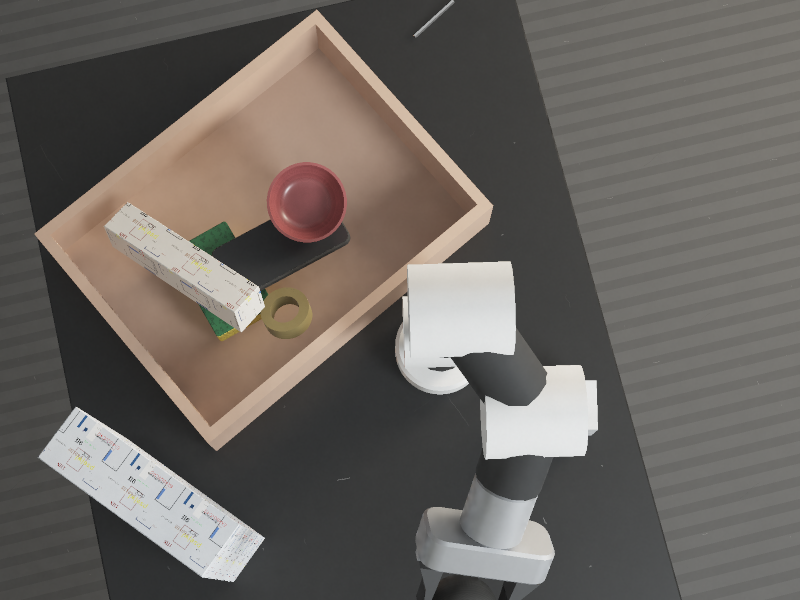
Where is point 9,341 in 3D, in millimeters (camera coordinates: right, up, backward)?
(-691, -73, -2591)

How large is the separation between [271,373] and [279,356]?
0.021m

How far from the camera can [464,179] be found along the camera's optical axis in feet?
5.266

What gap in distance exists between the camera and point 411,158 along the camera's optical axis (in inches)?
66.33

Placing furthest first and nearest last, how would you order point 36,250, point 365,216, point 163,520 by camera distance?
point 36,250, point 365,216, point 163,520

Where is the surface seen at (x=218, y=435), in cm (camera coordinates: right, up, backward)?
(-19.2, -14.3, -154.8)

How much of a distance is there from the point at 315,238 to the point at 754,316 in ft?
4.103

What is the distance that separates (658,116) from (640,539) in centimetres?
125.4

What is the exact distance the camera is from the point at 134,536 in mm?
1599

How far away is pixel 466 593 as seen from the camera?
128.5 cm

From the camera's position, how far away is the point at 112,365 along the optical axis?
1637 millimetres

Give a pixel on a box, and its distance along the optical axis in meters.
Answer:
(151,497), 1.339 meters

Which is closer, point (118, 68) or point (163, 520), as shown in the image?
point (163, 520)

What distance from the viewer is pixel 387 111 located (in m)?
1.646

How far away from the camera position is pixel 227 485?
1610 millimetres

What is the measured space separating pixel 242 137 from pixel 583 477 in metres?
0.547

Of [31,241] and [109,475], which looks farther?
[31,241]

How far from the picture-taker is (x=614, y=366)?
64.54 inches
